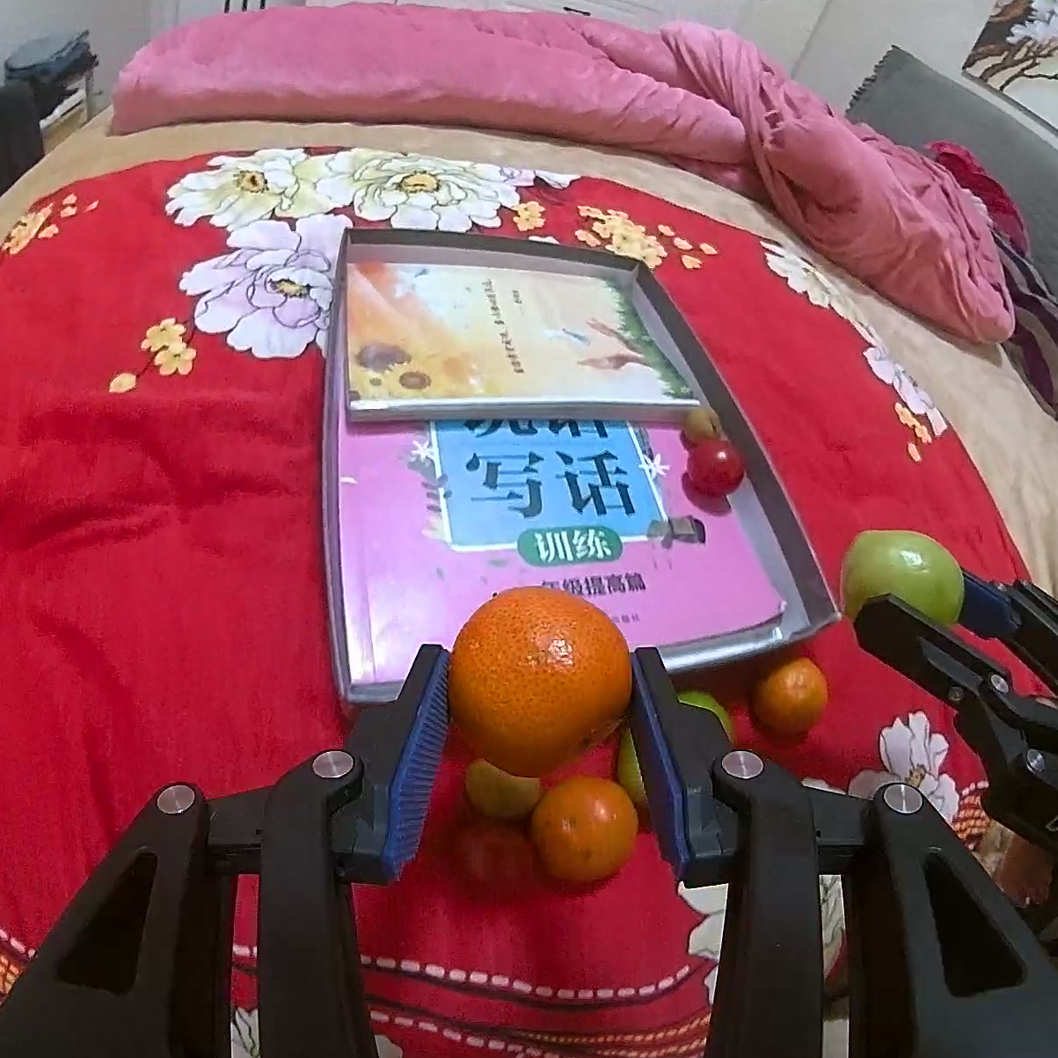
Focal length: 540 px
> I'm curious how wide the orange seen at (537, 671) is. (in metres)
around 0.039 m
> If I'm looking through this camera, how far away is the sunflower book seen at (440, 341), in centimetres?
around 29.4 cm
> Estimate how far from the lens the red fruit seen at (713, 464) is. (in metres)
around 0.282 m
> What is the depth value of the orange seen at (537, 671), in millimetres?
around 101 mm
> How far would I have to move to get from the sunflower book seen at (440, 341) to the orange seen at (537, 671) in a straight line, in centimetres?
around 24.0 cm
